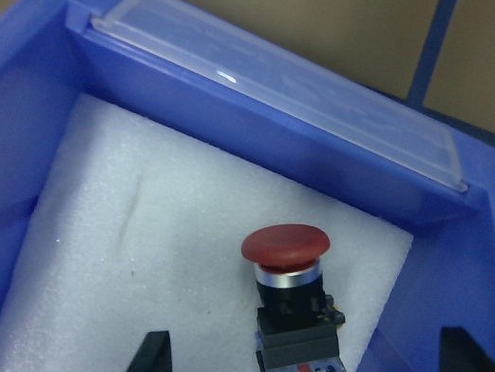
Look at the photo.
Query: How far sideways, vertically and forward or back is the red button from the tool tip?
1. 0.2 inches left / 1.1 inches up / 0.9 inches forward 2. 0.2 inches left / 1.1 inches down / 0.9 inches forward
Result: 1. 0.2 inches left / 1.1 inches up / 0.9 inches forward
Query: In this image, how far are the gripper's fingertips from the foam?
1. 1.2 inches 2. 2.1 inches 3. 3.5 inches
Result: 3. 3.5 inches
